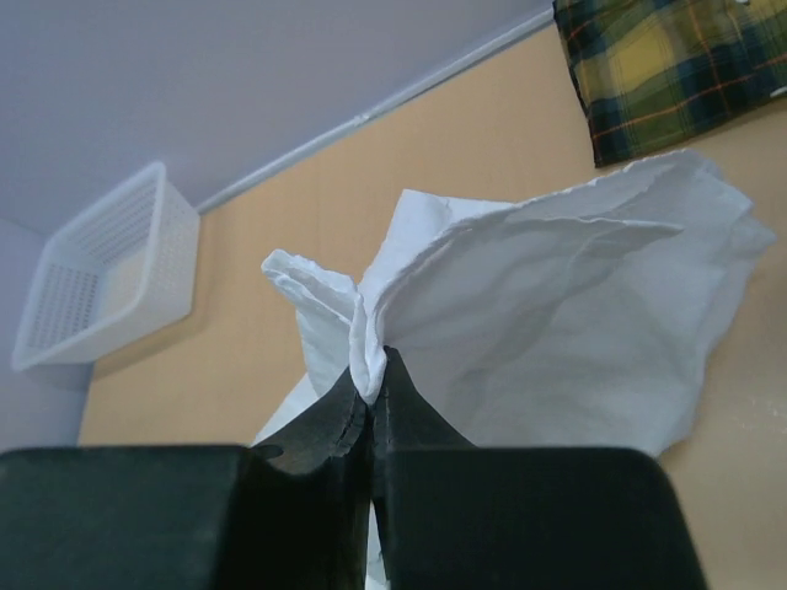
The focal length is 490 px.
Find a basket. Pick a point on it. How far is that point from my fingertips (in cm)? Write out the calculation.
Where the fingertips would meet: pixel (378, 361), depth ≈ 14.9 cm
Basket: pixel (113, 279), depth ≈ 86.6 cm
Ahead = object depth - fingertip depth = 86.6 - 14.9 = 71.7 cm
Right of the fingertips ≈ -50.2 cm
Down from the fingertips ≈ -5.3 cm
Straight-line distance = √(ahead² + right² + down²) = √(71.7² + (-50.2)² + (-5.3)²) = 87.7 cm
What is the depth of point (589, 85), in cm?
45.2
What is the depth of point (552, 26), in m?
0.546
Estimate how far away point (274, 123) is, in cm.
66.6
